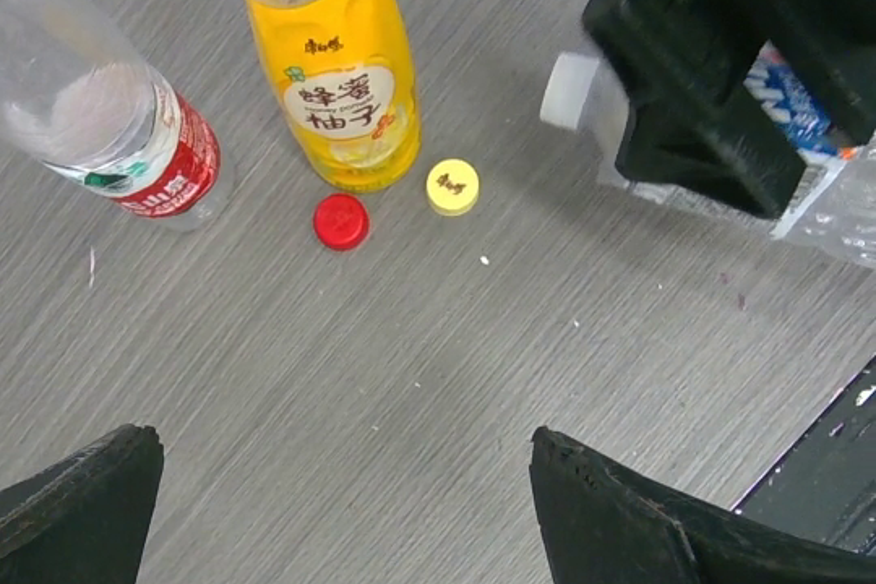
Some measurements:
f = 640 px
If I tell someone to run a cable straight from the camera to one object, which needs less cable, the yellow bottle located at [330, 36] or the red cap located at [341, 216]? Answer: the yellow bottle
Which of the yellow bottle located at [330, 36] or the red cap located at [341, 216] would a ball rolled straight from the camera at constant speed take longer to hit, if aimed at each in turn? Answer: the red cap
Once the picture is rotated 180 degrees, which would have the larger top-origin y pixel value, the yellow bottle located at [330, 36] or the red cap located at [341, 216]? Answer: the yellow bottle
